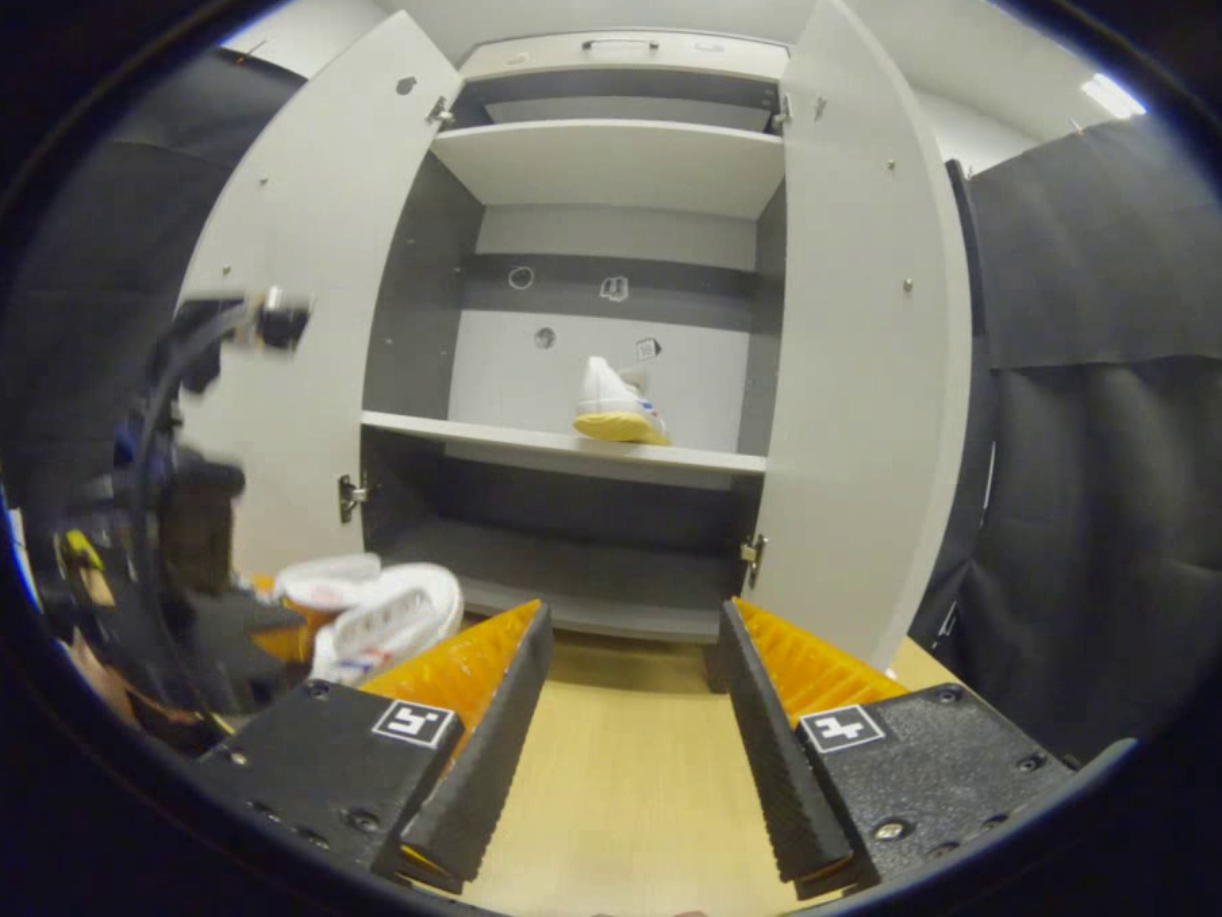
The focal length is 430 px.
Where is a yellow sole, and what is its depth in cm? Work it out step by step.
Position in the image: (623, 428)
Edge pixels: (573, 423), (656, 429)
Span in the image = sqrt((656 - 573)^2 + (429 - 423)^2) = 83 px
Physical span ≈ 8.1 cm
Distance from the camera = focal length * physical span / span in the image = 430 * 8.1 / 83 = 42.0 cm
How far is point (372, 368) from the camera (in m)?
0.458
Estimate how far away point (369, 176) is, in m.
0.329
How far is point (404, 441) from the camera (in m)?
0.554
